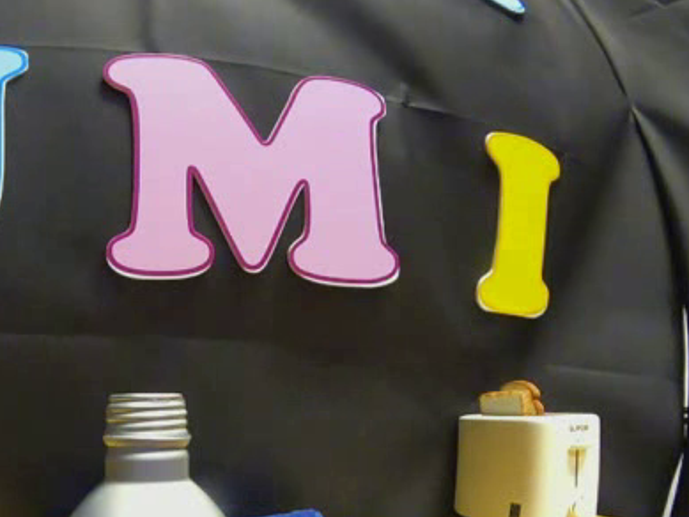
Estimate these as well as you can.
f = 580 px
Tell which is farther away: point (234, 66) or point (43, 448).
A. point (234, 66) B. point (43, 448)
A
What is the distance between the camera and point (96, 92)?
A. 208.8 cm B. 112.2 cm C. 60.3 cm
C
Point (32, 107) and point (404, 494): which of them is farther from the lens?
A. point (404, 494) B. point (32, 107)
A
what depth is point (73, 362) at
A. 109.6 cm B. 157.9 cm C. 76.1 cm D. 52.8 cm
D
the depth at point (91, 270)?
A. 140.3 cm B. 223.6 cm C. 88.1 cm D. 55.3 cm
D
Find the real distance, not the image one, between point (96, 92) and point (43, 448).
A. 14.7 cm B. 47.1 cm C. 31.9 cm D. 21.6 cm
B
